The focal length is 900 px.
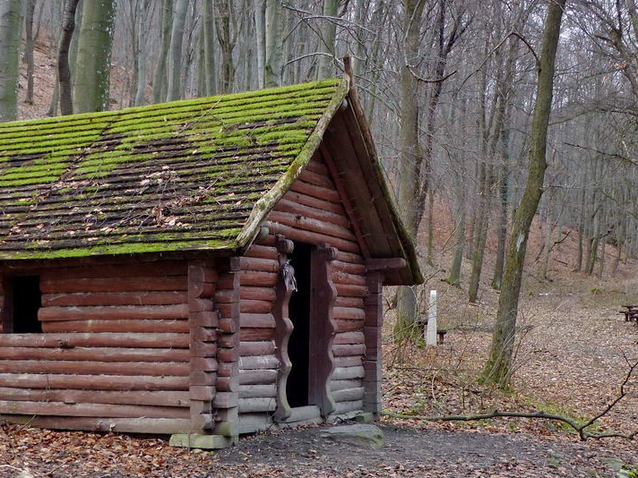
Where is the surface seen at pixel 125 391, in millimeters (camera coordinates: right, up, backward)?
(-2222, -1751, -10219)

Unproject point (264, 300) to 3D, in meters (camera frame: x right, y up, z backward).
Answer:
(-0.66, -0.74, -10.90)

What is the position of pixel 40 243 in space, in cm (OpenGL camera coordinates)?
(-323, -6, -1029)

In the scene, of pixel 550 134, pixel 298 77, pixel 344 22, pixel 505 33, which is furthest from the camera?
pixel 550 134

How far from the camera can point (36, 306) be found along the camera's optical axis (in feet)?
42.6

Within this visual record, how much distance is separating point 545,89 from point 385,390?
6160mm

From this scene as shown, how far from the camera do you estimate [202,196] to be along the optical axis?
33.4ft

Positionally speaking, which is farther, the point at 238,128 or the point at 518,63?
the point at 518,63

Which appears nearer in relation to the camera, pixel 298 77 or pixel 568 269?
pixel 298 77

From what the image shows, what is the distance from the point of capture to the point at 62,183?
37.7ft

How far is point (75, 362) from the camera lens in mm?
10494

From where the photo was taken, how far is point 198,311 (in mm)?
9753

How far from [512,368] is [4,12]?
36.5ft

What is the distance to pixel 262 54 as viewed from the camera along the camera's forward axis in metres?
19.3

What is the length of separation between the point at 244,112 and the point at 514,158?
2539 cm

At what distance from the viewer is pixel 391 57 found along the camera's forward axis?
870 inches

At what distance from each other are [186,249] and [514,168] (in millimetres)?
24327

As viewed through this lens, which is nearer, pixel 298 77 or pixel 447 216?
pixel 298 77

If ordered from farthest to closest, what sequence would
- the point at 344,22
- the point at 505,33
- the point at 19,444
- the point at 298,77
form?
the point at 298,77, the point at 505,33, the point at 344,22, the point at 19,444

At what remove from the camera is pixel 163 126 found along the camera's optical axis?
1209 centimetres

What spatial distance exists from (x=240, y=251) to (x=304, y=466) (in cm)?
240

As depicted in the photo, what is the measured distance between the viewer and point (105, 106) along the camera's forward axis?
15.2 meters

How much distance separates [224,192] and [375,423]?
466 centimetres
